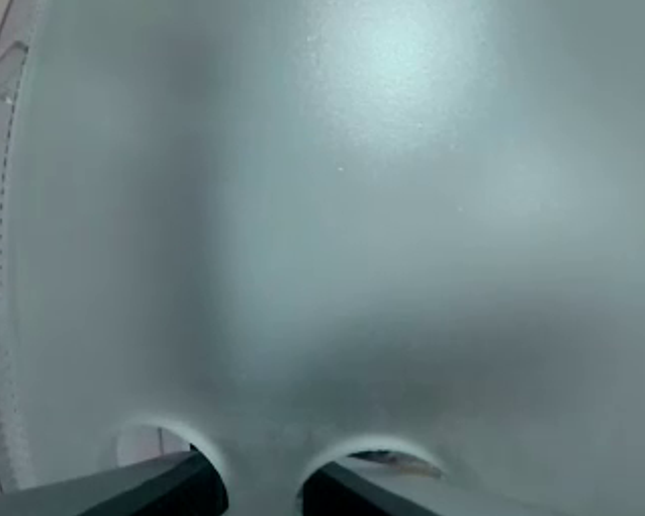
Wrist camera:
Prompt: Let me know the depth of the point at (532, 173). Report lengths in centimeters.
Response: 17.0 cm

Prompt: Tell which is farther away: the point at (35, 179) or the point at (546, 272).
Response: The point at (35, 179)

Prompt: please estimate depth for the point at (15, 270)
Report lengths in centimeters.
Response: 24.1 cm

